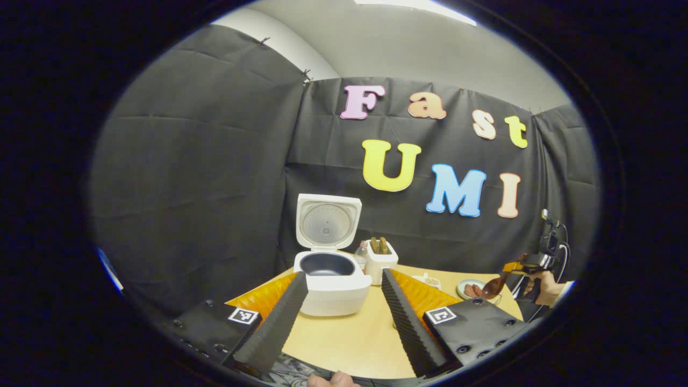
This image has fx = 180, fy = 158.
the open rice cooker @ (332, 279) depth ... 477 mm
the surface at (311, 77) camera distance ... 1306 mm
depth of the surface at (443, 133) ... 914 mm
the surface at (308, 221) distance from viewpoint ... 710 mm
